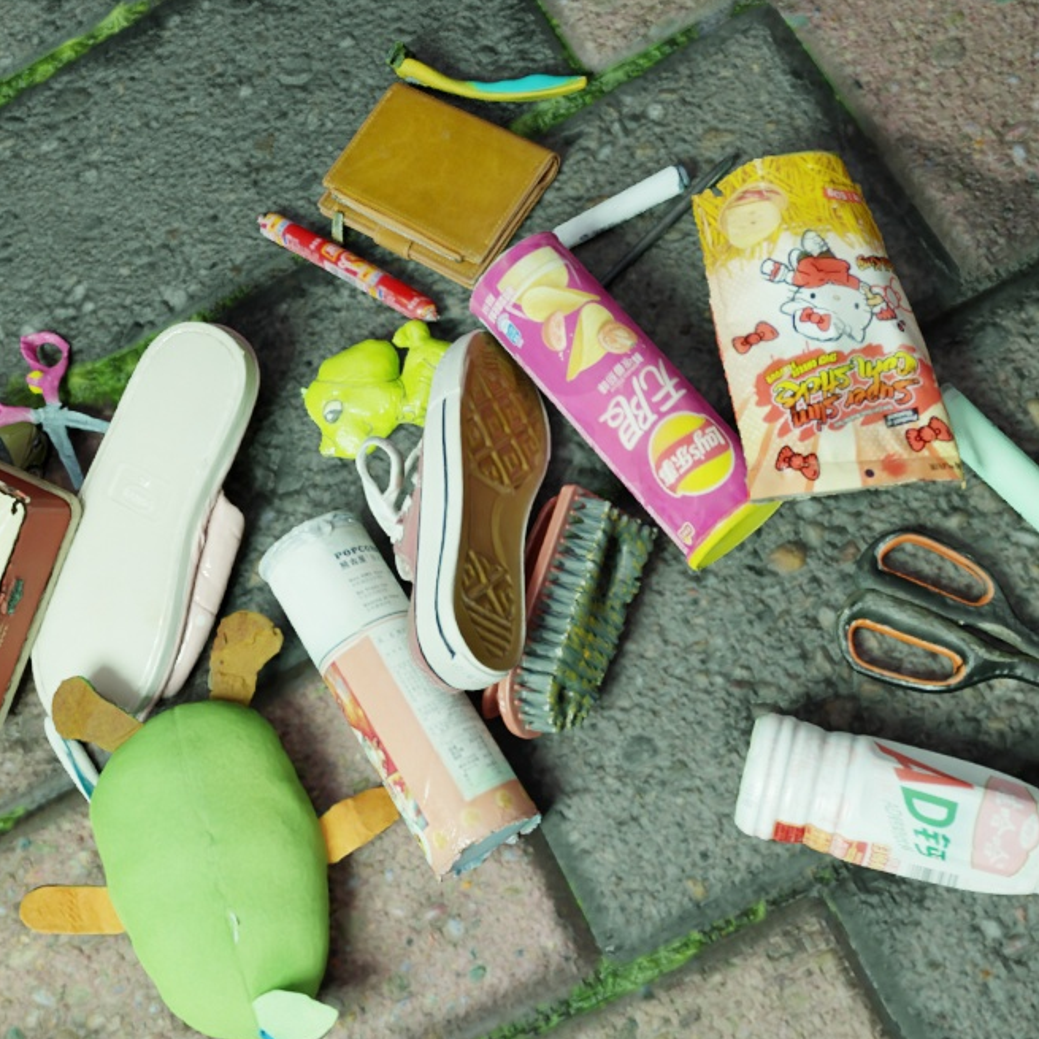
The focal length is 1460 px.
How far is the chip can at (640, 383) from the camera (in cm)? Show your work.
Edge pixels: (501, 253), (747, 536)
Real size across the view ≈ 21.9 cm
Size in pixels = √((747 - 501)² + (536 - 253)²) = 375 px
Depth = focal length · real size / size in pixels = 1460 · 21.9 / 375 = 85.3 cm
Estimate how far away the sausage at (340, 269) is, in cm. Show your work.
Edge pixels: (259, 217), (438, 318)
Real size across the view ≈ 13.5 cm
Size in pixels = √((438 - 259)² + (318 - 217)²) = 206 px
Depth = focal length · real size / size in pixels = 1460 · 13.5 / 206 = 95.7 cm
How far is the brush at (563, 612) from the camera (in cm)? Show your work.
Edge pixels: (605, 499), (528, 738)
Real size across the view ≈ 14.6 cm
Size in pixels = √((605 - 528)² + (738 - 499)²) = 251 px
Depth = focal length · real size / size in pixels = 1460 · 14.6 / 251 = 84.9 cm
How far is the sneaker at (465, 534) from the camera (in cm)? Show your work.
Edge pixels: (483, 331), (467, 691)
Real size across the view ≈ 21.0 cm
Size in pixels = √((483 - 467)² + (691 - 331)²) = 360 px
Depth = focal length · real size / size in pixels = 1460 · 21.0 / 360 = 85.2 cm
